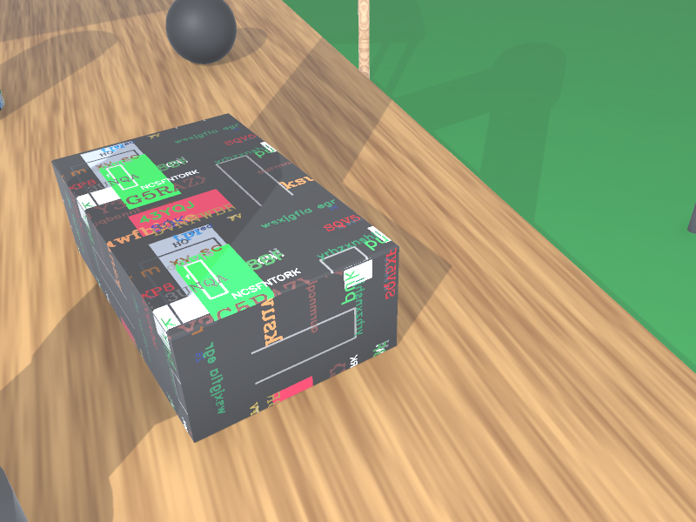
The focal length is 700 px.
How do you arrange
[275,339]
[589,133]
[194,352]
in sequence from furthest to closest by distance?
1. [589,133]
2. [275,339]
3. [194,352]

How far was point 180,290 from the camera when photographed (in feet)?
0.87

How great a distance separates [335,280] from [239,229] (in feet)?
0.17

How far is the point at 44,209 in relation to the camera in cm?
42.4

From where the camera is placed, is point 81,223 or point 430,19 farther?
point 430,19

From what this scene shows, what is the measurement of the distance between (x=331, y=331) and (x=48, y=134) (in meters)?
0.33

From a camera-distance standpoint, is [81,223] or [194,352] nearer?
[194,352]

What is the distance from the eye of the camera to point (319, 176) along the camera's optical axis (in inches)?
17.74

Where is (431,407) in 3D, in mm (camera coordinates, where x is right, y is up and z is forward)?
(34, -61, 290)

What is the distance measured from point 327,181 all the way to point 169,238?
16.9cm

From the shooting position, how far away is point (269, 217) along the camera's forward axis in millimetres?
305

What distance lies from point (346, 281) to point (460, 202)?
163 mm

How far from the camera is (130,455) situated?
0.895 feet

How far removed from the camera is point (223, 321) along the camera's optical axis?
0.25 meters

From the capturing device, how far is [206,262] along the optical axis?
27.9 cm

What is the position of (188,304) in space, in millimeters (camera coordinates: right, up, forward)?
(-59, -16, 257)

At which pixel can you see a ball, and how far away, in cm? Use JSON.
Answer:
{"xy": [201, 30], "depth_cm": 57.8}

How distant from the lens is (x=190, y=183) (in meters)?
0.33
